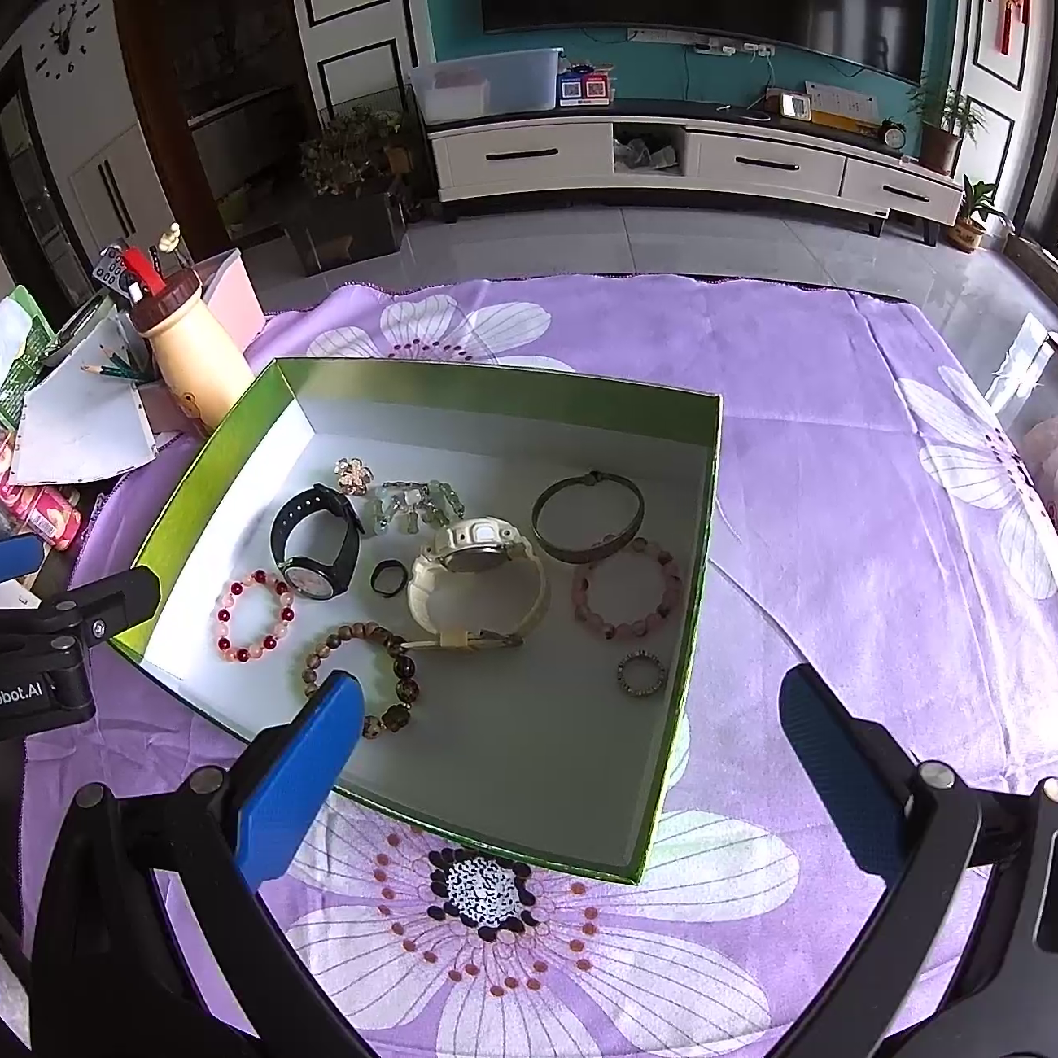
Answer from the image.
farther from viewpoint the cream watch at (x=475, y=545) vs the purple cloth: The purple cloth
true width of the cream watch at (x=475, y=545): 6.9 cm
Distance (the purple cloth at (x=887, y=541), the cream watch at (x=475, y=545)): 23.6 cm
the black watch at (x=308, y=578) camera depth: 23.6 cm
